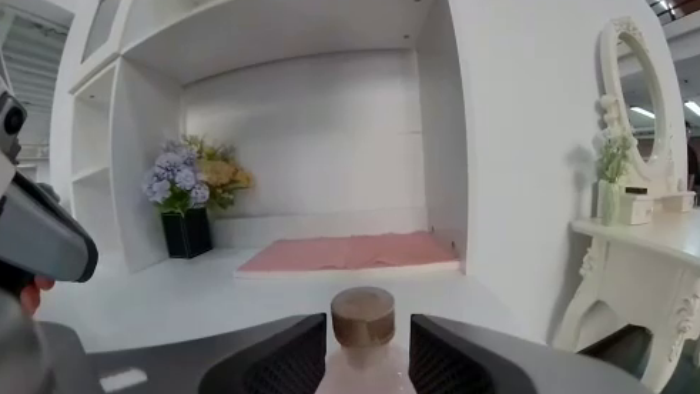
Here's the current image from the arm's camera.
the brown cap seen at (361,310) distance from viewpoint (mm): 95
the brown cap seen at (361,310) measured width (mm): 28
